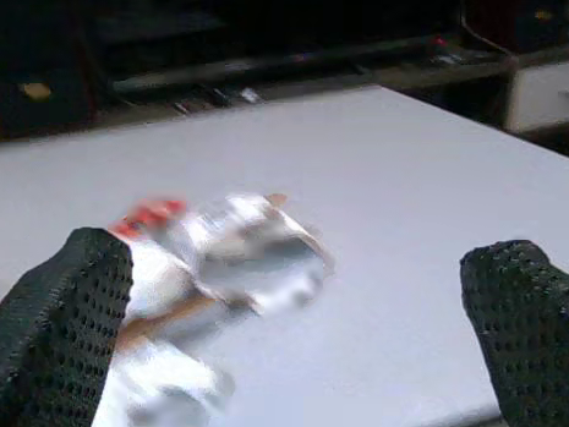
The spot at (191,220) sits 37.7 centimeters from the camera.
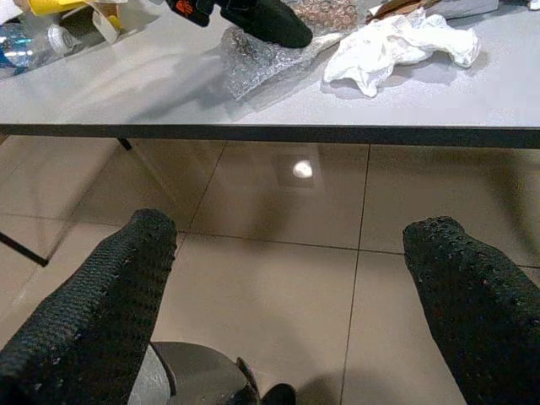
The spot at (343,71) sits 23.0 centimeters from the camera.
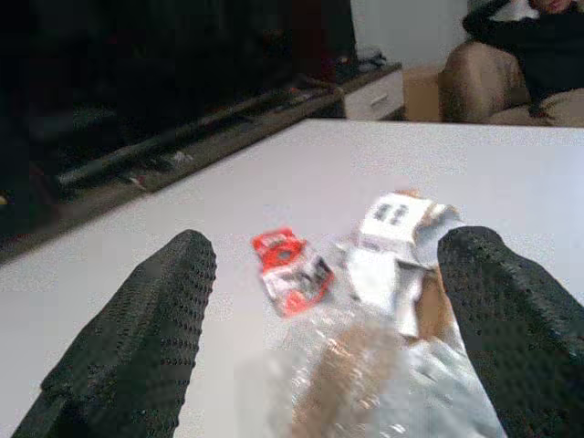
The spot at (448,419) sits 23.4 centimeters from the camera.
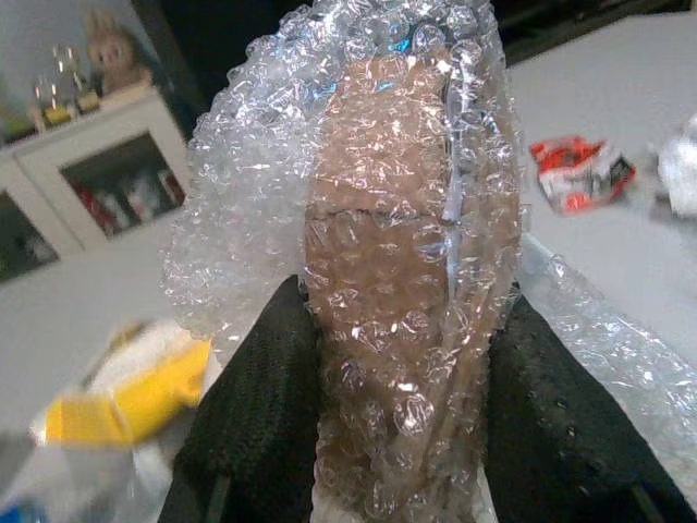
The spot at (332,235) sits 8.1 centimeters from the camera.
